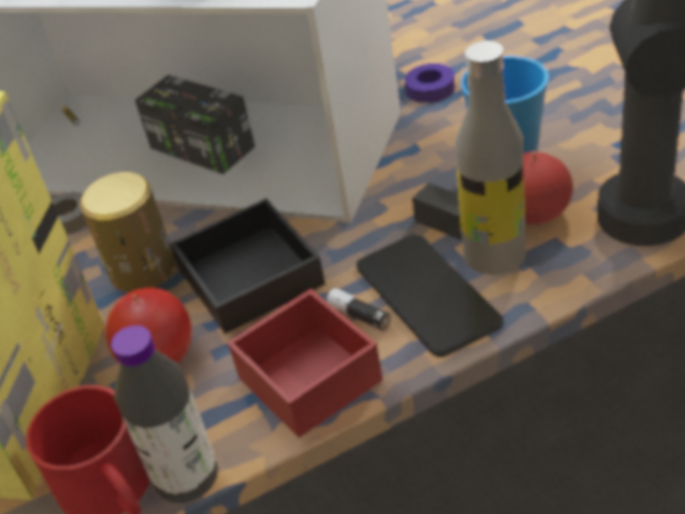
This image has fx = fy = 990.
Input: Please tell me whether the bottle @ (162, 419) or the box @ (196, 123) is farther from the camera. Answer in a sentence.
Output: That would be the box.
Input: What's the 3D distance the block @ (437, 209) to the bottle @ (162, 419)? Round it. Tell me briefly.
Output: Best guess: 39 cm.
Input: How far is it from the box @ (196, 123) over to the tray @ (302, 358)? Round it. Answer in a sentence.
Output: It's about 34 cm.
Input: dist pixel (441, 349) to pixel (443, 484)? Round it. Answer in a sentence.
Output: I get 83 cm.
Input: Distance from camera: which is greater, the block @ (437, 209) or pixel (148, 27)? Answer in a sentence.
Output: The farther one is pixel (148, 27).
